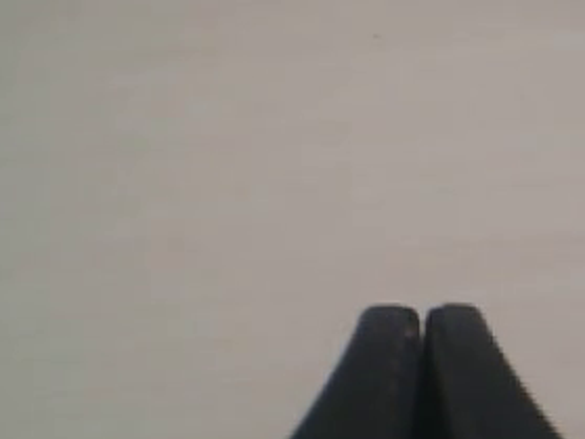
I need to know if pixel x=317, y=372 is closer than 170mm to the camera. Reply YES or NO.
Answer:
NO
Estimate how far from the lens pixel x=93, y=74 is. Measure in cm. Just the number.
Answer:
55.2
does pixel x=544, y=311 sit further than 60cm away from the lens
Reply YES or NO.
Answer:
NO
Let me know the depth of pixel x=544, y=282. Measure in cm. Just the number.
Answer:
39.6
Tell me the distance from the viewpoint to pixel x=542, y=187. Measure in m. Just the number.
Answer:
0.442
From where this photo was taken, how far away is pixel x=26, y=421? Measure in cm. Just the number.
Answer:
37.0
